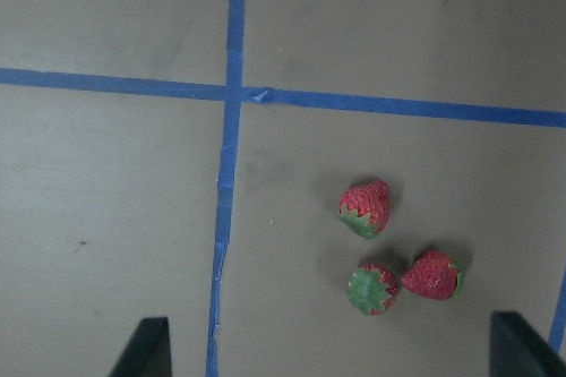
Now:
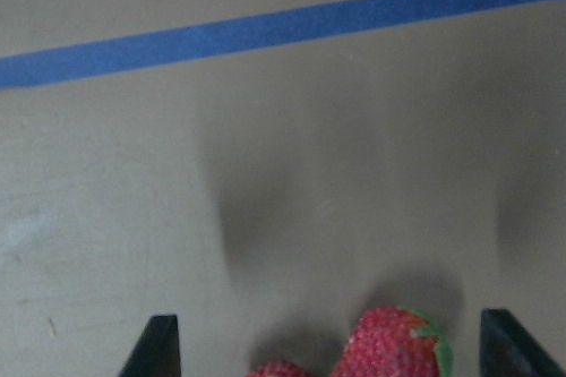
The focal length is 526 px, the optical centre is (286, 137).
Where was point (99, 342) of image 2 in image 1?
[292, 233]
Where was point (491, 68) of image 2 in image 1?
[520, 152]
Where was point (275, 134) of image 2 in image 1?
[408, 157]
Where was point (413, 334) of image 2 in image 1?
[449, 266]
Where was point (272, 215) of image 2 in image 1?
[394, 194]
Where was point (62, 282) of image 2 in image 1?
[285, 200]
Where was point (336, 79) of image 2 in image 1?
[445, 139]
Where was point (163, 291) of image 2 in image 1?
[331, 217]
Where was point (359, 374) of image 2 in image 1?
[420, 276]
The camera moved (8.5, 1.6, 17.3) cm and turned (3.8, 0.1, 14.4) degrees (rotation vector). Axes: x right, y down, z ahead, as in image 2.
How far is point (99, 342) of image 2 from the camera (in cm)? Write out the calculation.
Same point in image 1: (292, 233)
Lens distortion: small
Corrected for the turn = (292, 233) rotated by (-3.8, -0.1, -14.4) degrees = (320, 265)
Disparity in x = 320 - 99 = 221 px
Pixels from centre = 320 - 286 = 34 px
Depth = (focal length * move right - pixels from centre * move ahead) / disparity = (526 * 8.5 - 34 * 17.3) / 221 = (4471 - 588.2) / 221 = 3882.8 / 221 = 17.6 cm
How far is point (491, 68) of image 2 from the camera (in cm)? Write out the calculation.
Same point in image 1: (520, 152)
Lens distortion: small
Corrected for the turn = (520, 152) rotated by (-3.8, -0.1, -14.4) degrees = (520, 128)
Disparity in y = 128 - 68 = 60 px
Pixels from centre = 128 - 137 = -9 px
Depth = (focal length * move down - pixels from centre * move ahead) / disparity = (526 * 1.6 - (-9) * 17.3) / 60 = (841.6 - (-155.7)) / 60 = 997.3 / 60 = 16.6 cm
